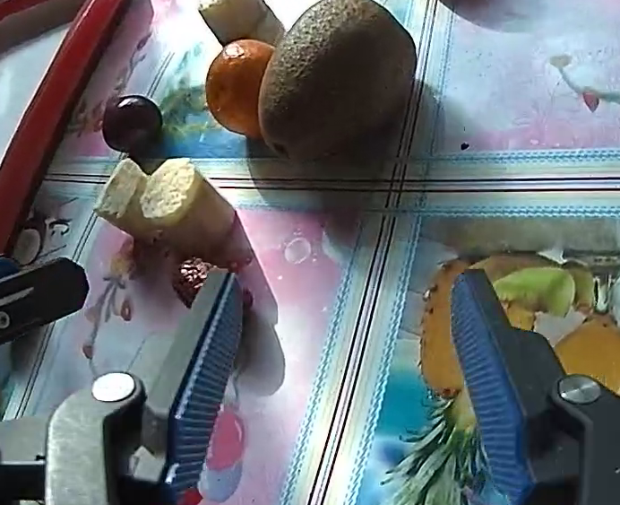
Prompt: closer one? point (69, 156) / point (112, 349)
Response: point (112, 349)

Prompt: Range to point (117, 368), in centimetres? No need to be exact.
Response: about 20 cm

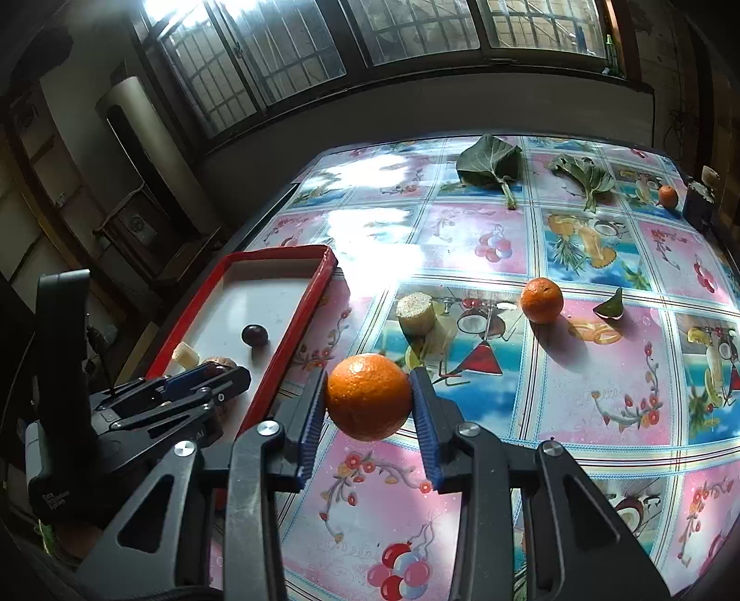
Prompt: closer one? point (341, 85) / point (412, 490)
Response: point (412, 490)

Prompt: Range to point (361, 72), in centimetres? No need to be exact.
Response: about 101 cm

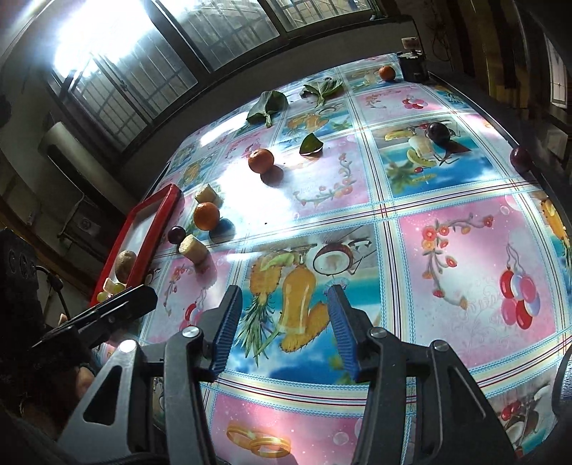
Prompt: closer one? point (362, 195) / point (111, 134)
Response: point (362, 195)

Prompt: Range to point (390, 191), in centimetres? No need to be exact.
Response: about 18 cm

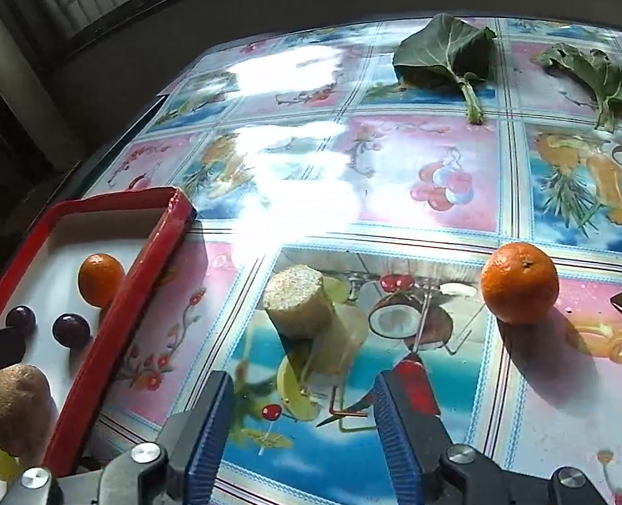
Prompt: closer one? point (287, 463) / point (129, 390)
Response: point (287, 463)

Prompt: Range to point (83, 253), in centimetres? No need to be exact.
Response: about 30 cm

